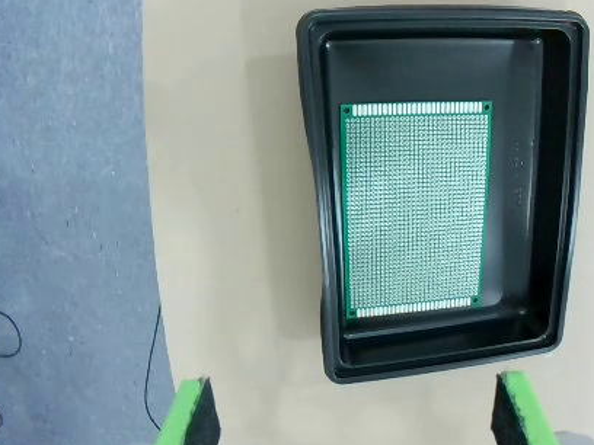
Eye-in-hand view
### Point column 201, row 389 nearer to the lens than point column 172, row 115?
yes

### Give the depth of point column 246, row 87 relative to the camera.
roughly 25.0 centimeters

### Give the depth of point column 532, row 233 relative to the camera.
roughly 27.4 centimeters

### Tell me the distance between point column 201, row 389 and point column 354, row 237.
roughly 15.5 centimeters

